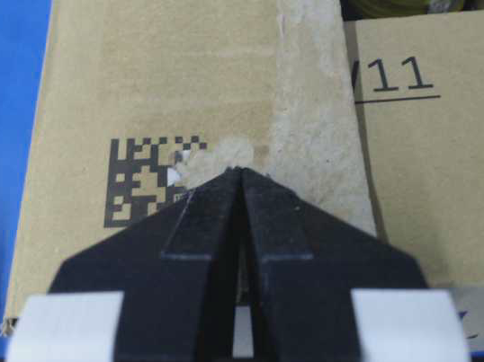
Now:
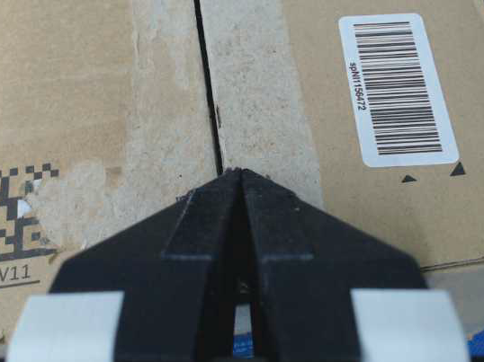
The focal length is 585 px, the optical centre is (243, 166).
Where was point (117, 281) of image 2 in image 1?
on the gripper
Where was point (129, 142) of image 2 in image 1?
[275, 122]
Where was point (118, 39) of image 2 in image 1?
[262, 20]
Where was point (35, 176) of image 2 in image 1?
[184, 147]
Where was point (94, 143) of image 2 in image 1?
[241, 120]
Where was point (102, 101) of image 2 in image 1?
[247, 80]
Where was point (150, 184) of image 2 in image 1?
[298, 166]
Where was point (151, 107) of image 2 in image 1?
[297, 90]
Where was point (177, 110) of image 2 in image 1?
[323, 95]
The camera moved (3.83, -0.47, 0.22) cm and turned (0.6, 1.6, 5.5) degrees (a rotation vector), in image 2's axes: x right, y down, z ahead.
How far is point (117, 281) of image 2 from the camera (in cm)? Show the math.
Match in image 1: it moves with the camera, so can't triangulate
Depth by eye ≈ 8.9 cm
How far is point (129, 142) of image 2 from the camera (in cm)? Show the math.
Match in image 1: (275, 122)
Lens distortion: small
Corrected for the turn = (275, 122) rotated by (-0.6, -1.6, -5.5) degrees = (255, 126)
Parallax in x = 255 − 129 = 126 px
Pixels from centre = 255 − 243 = 12 px
Depth = (focal length × move right − pixels from centre × move ahead) / parallax = (585 × 3.83 − 12 × 0.22) / 126 = (2240.55 − 2.64) / 126 = 2237.91 / 126 = 17.8 cm
